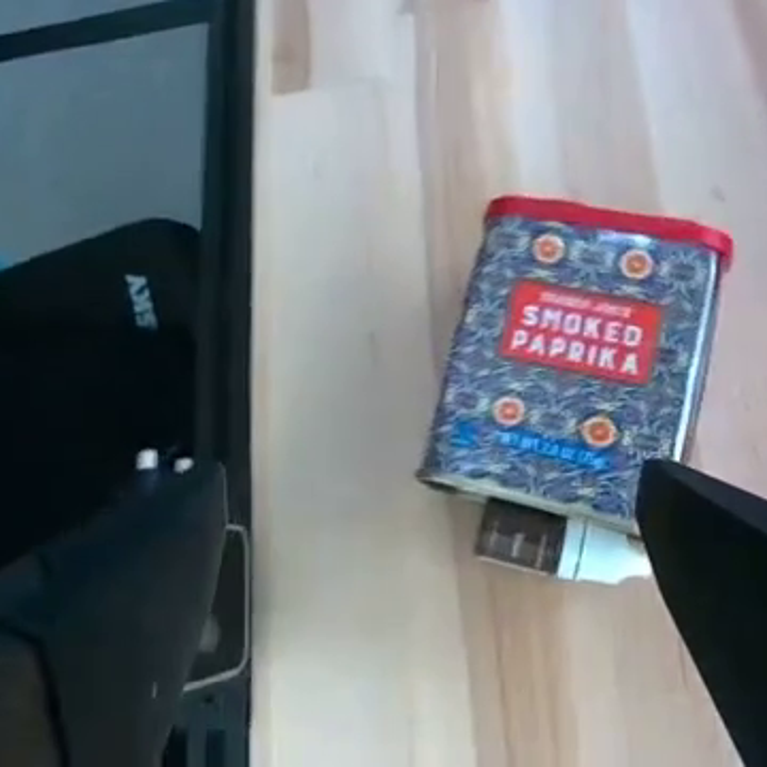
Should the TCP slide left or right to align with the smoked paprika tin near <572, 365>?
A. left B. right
B
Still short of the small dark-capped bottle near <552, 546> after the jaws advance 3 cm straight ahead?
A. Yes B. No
A
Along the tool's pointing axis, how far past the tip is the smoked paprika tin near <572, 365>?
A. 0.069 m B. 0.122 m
A
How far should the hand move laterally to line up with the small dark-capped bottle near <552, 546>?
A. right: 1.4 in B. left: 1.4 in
A
